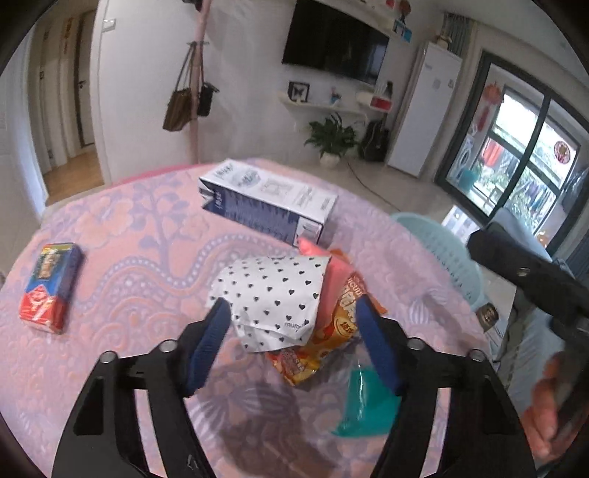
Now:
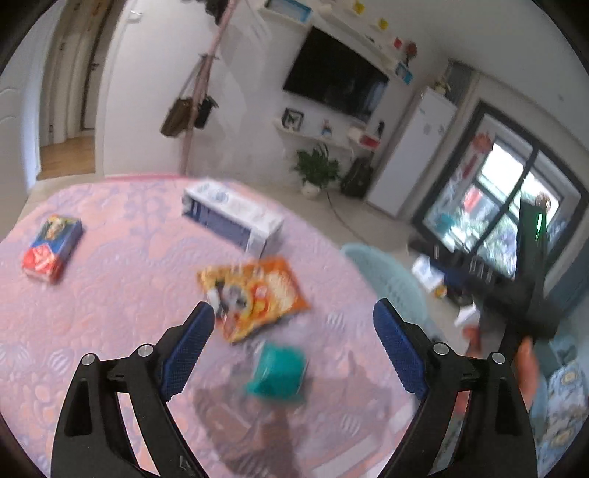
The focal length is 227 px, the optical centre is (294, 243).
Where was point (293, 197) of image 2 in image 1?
[315, 169]
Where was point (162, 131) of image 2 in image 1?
[165, 127]
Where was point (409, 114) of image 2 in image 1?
[415, 71]
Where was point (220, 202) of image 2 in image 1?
[249, 185]
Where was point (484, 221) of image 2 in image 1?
[506, 174]
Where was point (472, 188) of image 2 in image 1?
[489, 140]
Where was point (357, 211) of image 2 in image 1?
[380, 175]
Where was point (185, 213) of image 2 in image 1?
[207, 207]
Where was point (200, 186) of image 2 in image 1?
[219, 169]
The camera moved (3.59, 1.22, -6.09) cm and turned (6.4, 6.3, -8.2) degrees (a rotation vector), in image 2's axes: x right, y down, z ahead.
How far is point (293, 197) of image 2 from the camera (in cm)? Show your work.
In image 1: (315, 169)
Lens distortion: small
Corrected for the turn = (315, 169) rotated by (-6.4, -6.3, 8.2) degrees = (298, 198)
Disparity in x = 298 - 293 = 5 px, too small to triangulate
Depth ≈ 212.1 cm
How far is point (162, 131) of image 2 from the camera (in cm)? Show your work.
In image 1: (165, 127)
Lens distortion: too large to triangulate
Depth ≈ 107.3 cm
